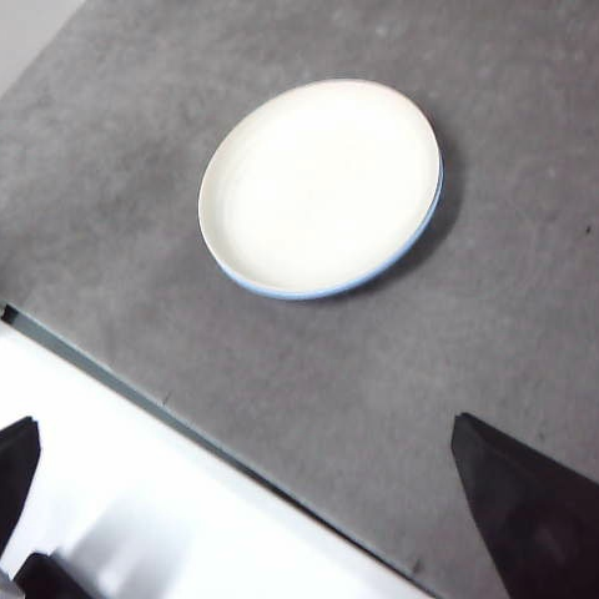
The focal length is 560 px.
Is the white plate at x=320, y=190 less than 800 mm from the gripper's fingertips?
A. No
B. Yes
B. Yes
